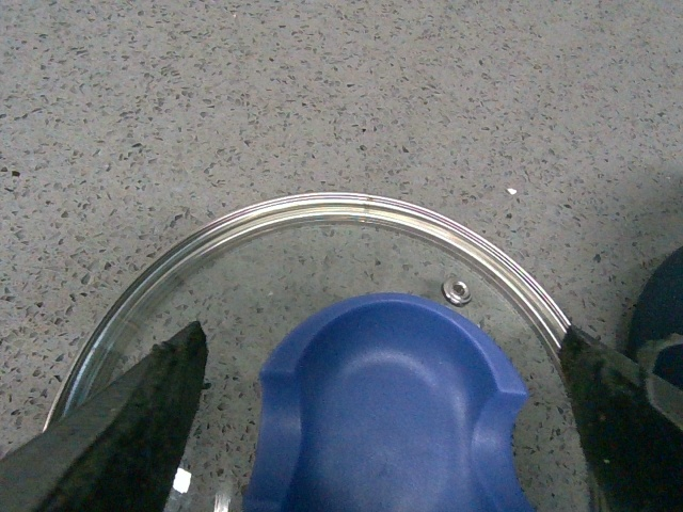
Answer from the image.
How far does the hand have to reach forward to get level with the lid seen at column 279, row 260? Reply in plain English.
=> It's 47 mm.
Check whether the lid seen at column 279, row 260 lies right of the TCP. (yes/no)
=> no
